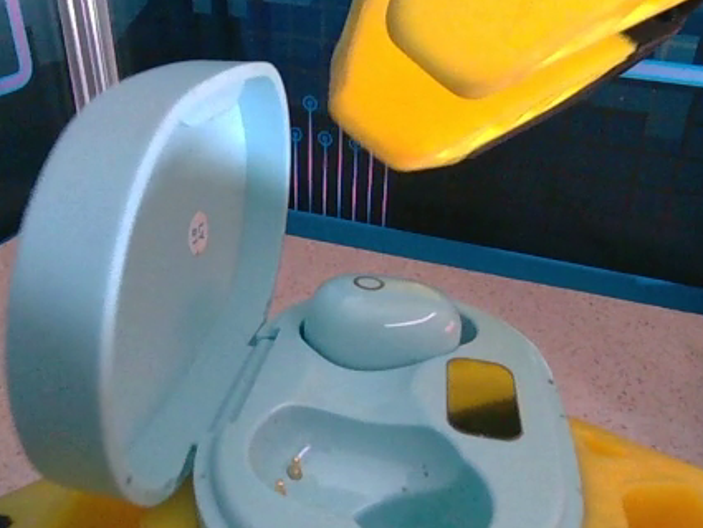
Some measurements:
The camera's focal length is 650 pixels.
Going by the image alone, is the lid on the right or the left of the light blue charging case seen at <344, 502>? left
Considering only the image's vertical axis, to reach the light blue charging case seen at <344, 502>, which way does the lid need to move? down
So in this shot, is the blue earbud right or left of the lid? right
